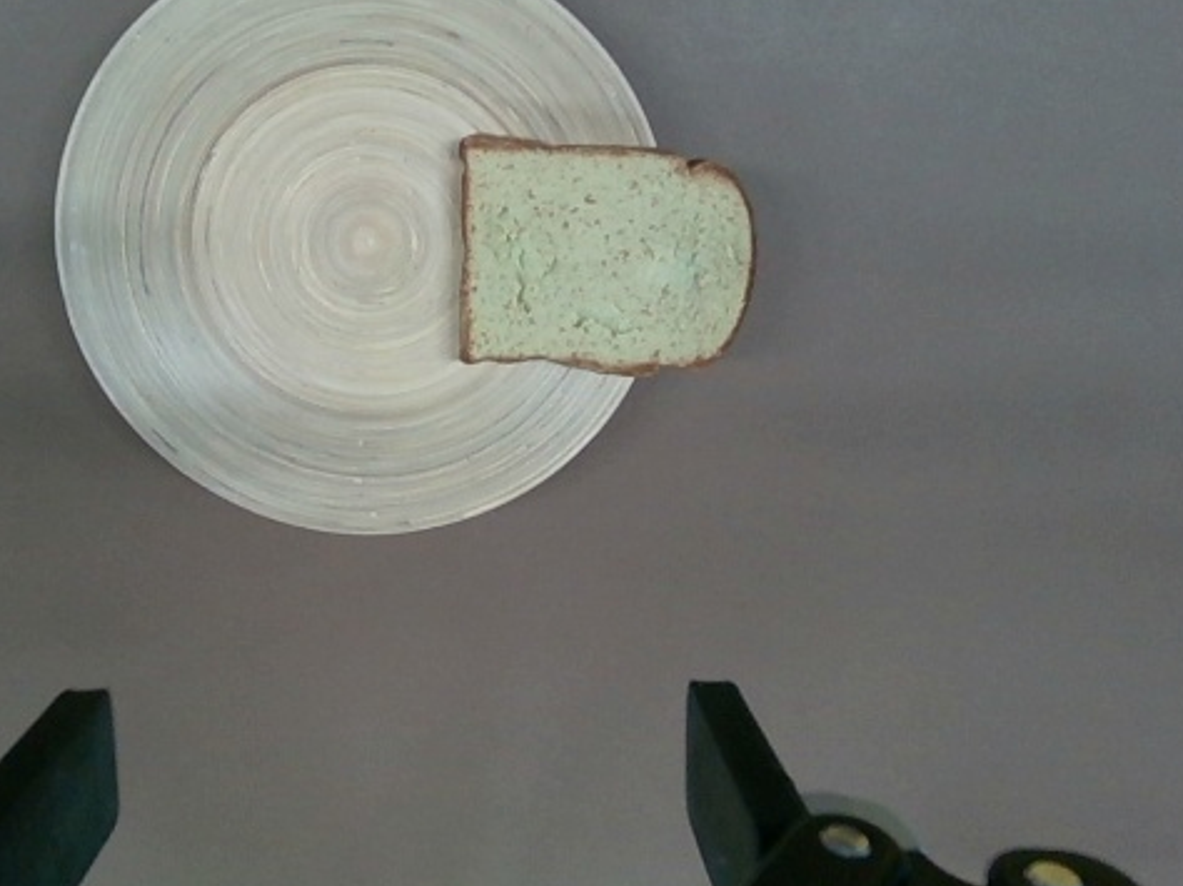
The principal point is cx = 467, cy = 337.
Find the bread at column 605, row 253 in the camera frame (x right, y down, z forward) and report its coordinates in cm. -> (6.7, -4.1, 47.0)
